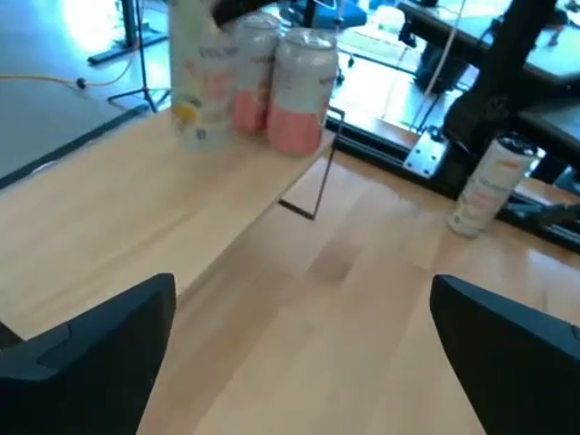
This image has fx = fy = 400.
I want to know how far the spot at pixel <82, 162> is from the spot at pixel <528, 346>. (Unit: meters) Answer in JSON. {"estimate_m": 0.408}
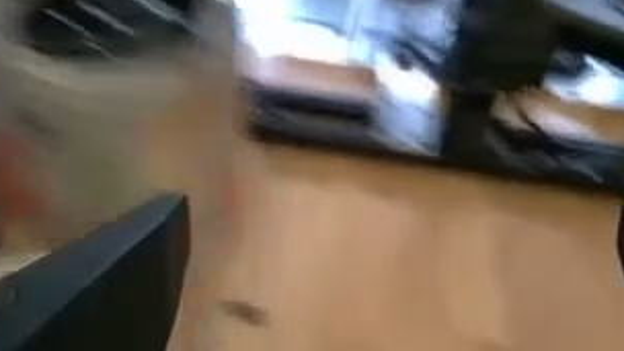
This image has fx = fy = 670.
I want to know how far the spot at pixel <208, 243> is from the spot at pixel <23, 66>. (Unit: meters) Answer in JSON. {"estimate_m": 0.083}
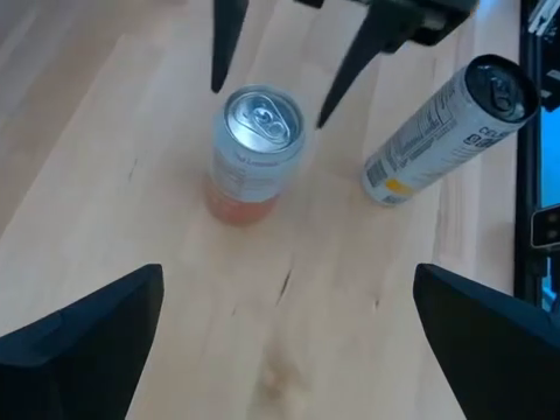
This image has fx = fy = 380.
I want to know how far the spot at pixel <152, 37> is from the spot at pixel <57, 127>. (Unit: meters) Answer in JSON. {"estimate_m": 0.140}
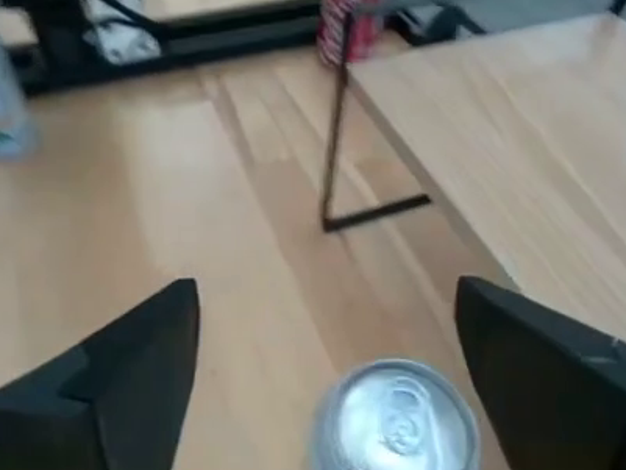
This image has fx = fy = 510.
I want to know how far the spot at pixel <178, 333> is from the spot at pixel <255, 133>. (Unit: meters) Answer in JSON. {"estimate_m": 0.402}
